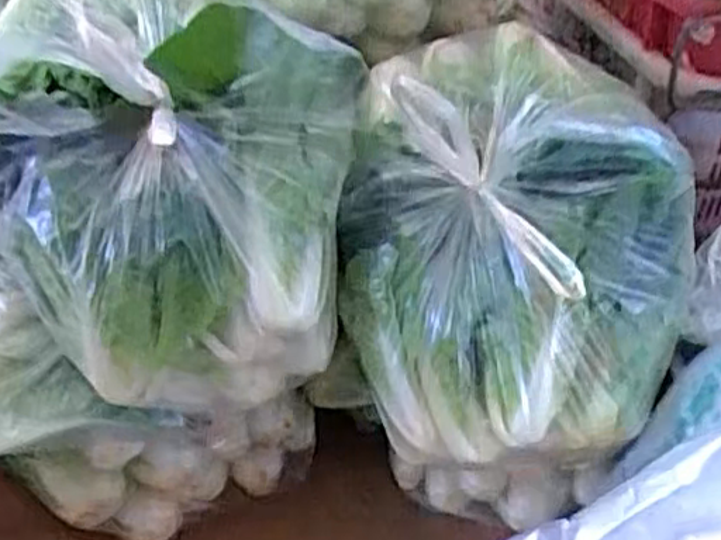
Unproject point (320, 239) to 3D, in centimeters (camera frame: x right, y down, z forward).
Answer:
(-3.1, -2.3, 69.5)

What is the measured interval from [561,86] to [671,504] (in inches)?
13.80

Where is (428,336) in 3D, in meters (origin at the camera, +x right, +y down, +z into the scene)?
(0.054, 0.053, 0.710)

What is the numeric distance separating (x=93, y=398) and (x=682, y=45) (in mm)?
663

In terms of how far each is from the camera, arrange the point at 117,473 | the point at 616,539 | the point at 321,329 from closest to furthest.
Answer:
the point at 616,539
the point at 321,329
the point at 117,473

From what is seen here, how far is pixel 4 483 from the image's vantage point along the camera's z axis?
907 millimetres

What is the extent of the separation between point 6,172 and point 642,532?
0.53 meters

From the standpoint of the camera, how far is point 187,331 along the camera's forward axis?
2.322 ft

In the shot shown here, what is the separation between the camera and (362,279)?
73.8cm

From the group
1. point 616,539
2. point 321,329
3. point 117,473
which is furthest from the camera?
point 117,473

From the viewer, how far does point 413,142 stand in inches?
28.17

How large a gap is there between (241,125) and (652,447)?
42.8cm

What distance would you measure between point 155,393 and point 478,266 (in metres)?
0.29

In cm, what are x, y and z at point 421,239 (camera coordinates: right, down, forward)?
(4.9, -2.4, 71.0)

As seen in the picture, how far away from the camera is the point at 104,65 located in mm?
670

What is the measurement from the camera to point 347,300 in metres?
0.74

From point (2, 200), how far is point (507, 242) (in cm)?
38.0

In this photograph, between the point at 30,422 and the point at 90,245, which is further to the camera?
the point at 30,422

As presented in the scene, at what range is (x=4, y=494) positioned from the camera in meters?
0.90

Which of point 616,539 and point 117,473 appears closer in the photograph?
point 616,539

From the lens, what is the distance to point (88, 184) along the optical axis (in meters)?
0.68

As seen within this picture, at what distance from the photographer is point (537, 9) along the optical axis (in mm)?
1305

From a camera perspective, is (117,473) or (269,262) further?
(117,473)
